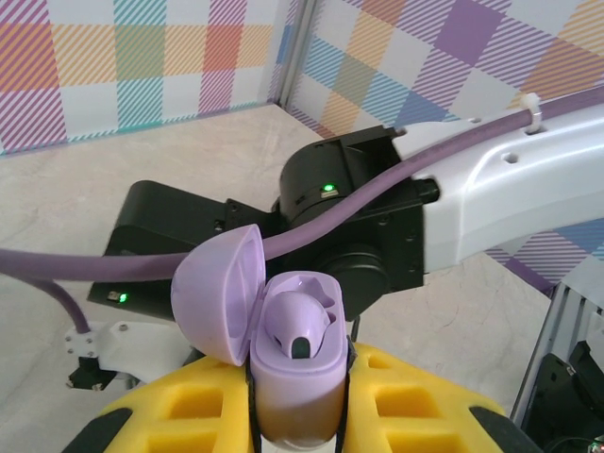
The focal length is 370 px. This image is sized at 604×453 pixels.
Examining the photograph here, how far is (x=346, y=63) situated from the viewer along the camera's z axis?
825mm

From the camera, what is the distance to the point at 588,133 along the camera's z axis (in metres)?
0.154

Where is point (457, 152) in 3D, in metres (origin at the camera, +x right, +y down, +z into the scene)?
(0.071, -0.033, 0.162)

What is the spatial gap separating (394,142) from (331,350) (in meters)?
0.133

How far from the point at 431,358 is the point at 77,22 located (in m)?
0.668

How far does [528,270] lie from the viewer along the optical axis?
0.726m

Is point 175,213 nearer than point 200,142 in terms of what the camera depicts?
Yes

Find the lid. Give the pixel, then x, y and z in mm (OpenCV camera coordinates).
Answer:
(219, 302), at (-14, 13, 67)

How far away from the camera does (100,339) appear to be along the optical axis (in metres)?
0.234

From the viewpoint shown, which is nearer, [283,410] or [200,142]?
[283,410]

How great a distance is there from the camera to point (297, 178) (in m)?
0.185

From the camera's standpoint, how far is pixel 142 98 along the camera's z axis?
2.168ft

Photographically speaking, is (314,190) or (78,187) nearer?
(314,190)

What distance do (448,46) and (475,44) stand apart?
0.153 feet

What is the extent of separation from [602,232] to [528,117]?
24.91 inches

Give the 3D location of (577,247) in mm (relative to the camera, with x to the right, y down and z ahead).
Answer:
(505, 36, 661)

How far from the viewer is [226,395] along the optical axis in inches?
2.54

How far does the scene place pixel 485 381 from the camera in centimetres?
47.7

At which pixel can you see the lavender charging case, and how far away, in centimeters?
[293, 377], 6.7 centimeters
